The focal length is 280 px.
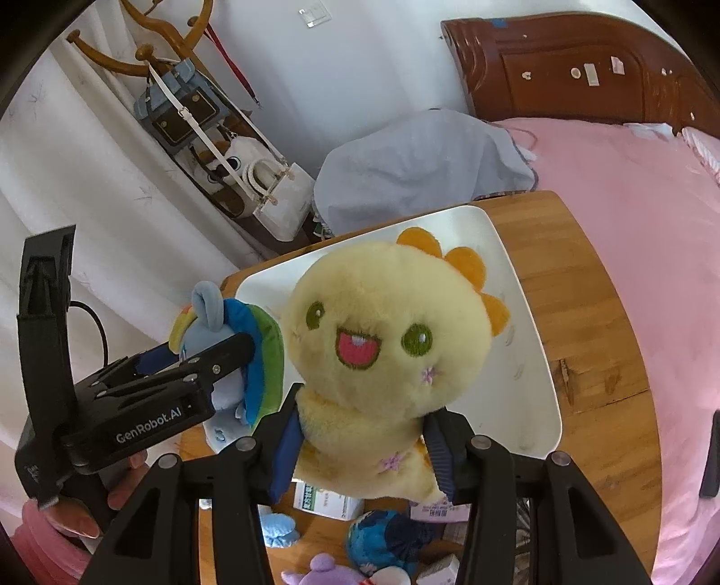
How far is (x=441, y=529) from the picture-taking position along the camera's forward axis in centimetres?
18.5

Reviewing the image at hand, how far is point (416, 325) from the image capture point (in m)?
0.078

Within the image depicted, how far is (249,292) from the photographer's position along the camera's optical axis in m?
0.372

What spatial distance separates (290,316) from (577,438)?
10.89 inches

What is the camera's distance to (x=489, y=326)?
8.4 cm

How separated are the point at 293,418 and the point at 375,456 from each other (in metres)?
0.033

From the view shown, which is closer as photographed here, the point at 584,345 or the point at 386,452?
the point at 386,452

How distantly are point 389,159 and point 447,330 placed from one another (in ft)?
2.272

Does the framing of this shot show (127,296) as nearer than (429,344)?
No

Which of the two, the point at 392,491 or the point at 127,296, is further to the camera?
the point at 127,296

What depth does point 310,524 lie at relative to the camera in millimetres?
237

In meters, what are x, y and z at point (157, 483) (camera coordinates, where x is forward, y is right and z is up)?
(0.048, -0.054, -0.045)

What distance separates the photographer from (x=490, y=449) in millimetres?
67

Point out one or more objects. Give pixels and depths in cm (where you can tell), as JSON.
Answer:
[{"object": "yellow chick plush", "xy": [387, 333], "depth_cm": 7.8}, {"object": "purple plush", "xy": [324, 569]}, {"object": "small blue plush", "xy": [383, 540], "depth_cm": 17.9}]

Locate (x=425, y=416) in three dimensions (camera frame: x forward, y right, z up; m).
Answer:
(0.095, 0.023, -0.038)

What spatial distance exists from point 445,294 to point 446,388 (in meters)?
0.029

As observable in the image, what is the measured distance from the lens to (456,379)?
0.080 m

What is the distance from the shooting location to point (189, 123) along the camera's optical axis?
480 mm
